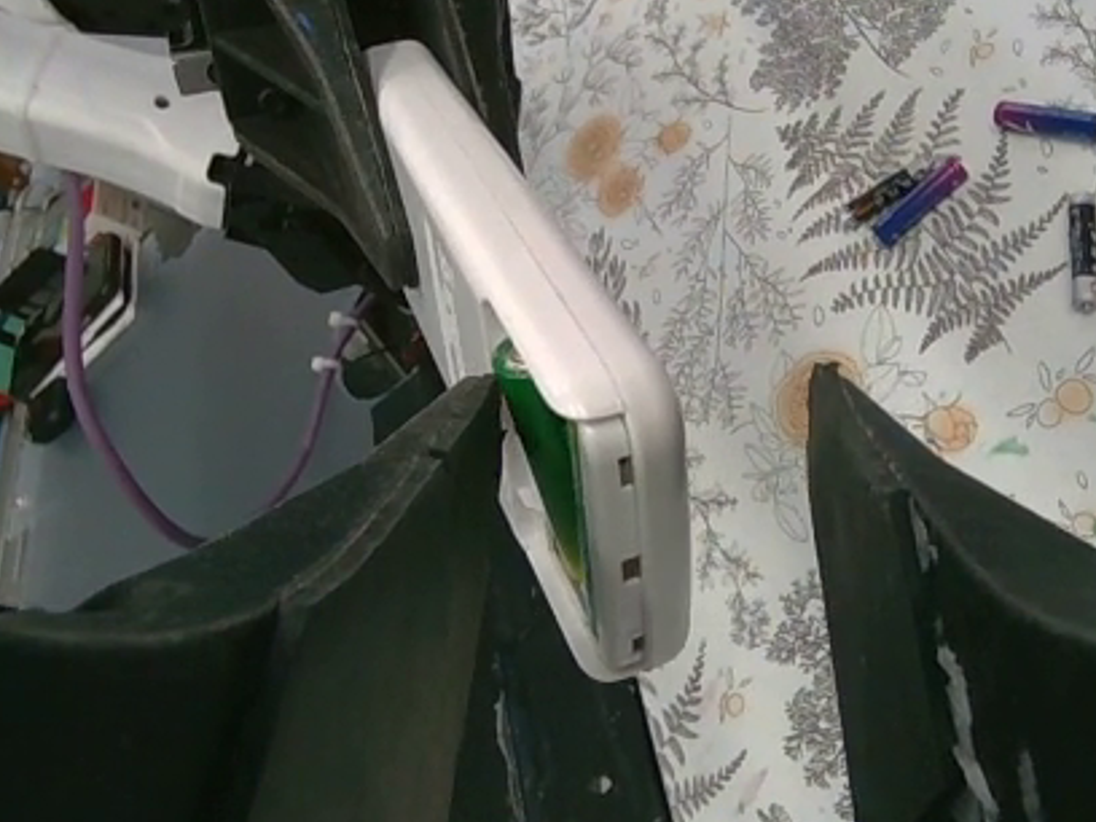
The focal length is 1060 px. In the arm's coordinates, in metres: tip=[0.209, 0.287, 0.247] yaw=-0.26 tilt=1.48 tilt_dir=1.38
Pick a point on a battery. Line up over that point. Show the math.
Battery: at (546, 436)
Where the gripper would land: (654, 397)
Error right in the image ≈ -0.007 m
Error up in the image ≈ -0.009 m
Image right, in the arm's axes = (cos(yaw), sin(yaw)) = (cos(-0.26), sin(-0.26)) = (0.966, -0.257)
Image up, in the arm's axes = (-sin(yaw), cos(yaw)) = (0.257, 0.966)
Move = error right × image right + error up × image up = -0.007 × (0.966, -0.257) + (-0.009) × (0.257, 0.966) = (-0.009, -0.007) m
Target = tip + move = (0.209, 0.287) + (-0.009, -0.007) = (0.200, 0.280) m
Distance to move = √((-0.009)² + (-0.007)²) = 0.011 m
Lined up before moving (within 0.02 m)? 0.011 < 0.02, so yes
